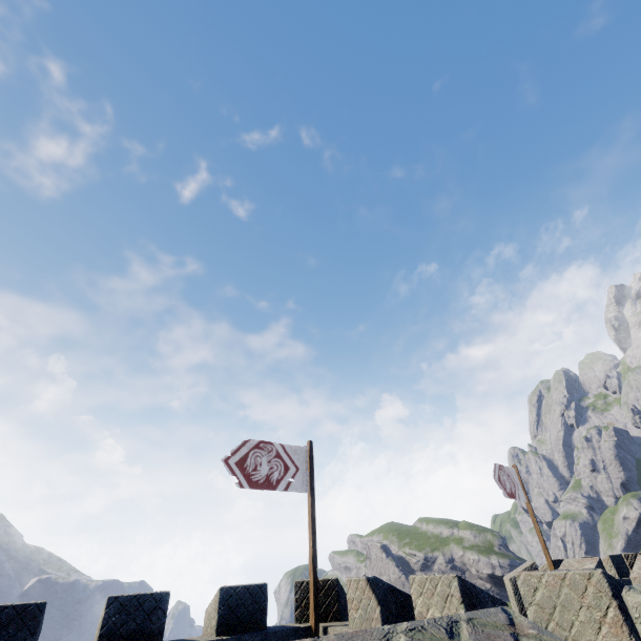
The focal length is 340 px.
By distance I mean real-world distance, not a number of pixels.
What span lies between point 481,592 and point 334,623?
485cm

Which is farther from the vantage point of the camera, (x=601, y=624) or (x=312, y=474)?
(x=312, y=474)

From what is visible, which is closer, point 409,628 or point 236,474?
point 409,628

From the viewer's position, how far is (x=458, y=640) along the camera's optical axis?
125 cm

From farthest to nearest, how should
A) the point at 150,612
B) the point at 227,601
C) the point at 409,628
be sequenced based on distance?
1. the point at 227,601
2. the point at 150,612
3. the point at 409,628

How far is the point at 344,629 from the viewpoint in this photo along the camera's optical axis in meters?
7.62

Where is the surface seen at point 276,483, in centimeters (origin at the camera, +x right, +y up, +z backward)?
(-133, -537, -983)

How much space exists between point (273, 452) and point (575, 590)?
7.78 meters

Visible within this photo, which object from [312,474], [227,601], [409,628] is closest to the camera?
[409,628]

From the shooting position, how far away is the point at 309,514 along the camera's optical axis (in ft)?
32.2

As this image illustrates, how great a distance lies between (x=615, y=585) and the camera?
421 cm

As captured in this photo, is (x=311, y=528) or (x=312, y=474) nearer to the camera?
(x=311, y=528)

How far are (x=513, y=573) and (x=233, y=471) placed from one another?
1314cm

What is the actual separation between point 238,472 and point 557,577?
7.58 m

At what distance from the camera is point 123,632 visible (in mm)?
7098

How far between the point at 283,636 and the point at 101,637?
4207 mm

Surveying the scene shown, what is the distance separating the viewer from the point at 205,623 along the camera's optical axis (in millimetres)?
8531

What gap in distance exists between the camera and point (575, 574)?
14.8 feet

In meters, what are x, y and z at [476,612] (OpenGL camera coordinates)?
(0.73, -1.43, -1.49)

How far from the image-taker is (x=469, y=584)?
596cm

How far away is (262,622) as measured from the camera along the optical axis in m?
8.33

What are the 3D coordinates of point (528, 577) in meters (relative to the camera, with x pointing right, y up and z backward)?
(3.22, -4.22, -4.97)

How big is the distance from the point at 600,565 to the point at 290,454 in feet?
39.5
